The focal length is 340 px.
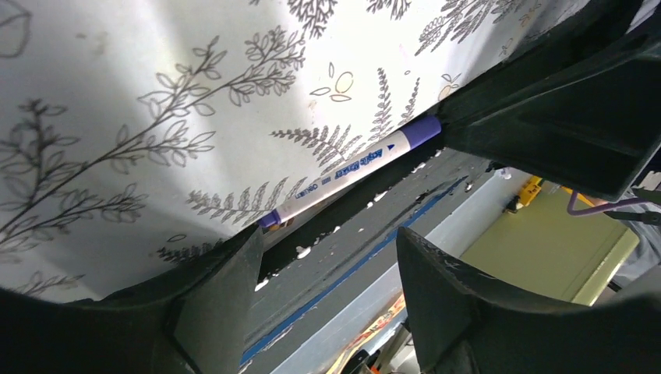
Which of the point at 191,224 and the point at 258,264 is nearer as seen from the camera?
the point at 191,224

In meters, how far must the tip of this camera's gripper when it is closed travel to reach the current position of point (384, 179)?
0.052

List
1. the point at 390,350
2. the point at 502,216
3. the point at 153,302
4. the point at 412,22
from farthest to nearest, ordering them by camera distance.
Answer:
the point at 390,350, the point at 502,216, the point at 412,22, the point at 153,302

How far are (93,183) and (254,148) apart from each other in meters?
0.039

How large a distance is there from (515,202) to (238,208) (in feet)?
2.113

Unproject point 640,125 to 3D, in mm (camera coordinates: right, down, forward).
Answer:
(130, -27, 140)

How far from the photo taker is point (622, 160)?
0.146m

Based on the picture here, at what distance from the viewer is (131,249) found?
8.7 cm

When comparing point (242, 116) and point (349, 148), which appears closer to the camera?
point (242, 116)

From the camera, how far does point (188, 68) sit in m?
0.068

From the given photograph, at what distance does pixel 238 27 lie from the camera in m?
0.070

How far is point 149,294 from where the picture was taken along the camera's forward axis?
0.073m

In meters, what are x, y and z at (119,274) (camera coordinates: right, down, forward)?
(-0.057, 0.023, 0.089)

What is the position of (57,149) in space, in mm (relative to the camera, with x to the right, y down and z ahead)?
(-50, -7, 61)

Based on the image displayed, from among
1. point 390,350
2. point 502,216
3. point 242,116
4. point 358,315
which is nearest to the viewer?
point 242,116

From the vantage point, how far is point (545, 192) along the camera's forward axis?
677mm

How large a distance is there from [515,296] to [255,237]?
0.090 meters

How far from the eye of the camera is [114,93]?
0.062 meters

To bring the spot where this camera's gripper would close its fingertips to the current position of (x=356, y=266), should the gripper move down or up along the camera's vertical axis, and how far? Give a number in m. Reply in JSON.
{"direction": "down", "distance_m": 0.031}

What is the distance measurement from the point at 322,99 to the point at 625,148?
0.446 ft

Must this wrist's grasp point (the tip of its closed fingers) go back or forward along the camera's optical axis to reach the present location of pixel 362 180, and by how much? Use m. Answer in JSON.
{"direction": "forward", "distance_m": 0.031}

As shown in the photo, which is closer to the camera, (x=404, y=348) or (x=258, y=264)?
(x=258, y=264)

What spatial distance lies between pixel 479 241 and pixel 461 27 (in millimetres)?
584

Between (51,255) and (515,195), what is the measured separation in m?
0.678

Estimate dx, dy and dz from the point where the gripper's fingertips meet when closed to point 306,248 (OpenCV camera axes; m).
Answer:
(-0.010, 0.009, 0.010)

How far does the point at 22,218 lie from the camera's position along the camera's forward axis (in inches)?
2.53

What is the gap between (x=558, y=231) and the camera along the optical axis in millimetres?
630
